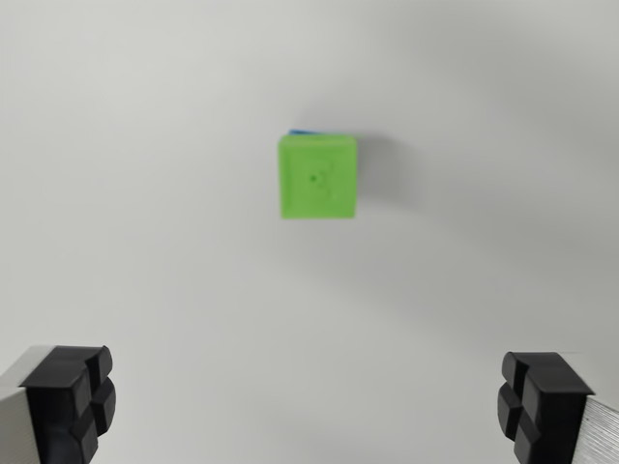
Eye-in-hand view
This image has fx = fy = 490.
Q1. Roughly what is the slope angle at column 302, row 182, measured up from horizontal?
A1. 5°

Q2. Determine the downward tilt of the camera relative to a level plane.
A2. 74°

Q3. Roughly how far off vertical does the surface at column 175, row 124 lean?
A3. 90°

